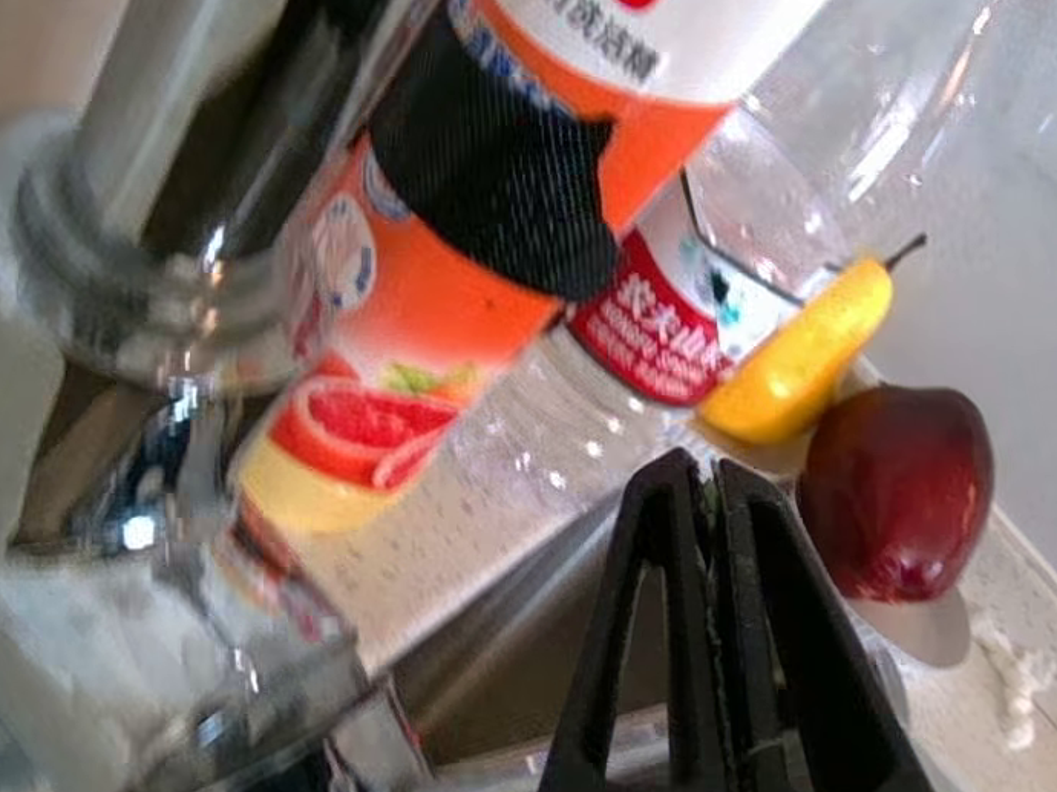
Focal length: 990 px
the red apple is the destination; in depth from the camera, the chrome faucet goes farther
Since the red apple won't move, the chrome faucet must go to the right in the image to meet it.
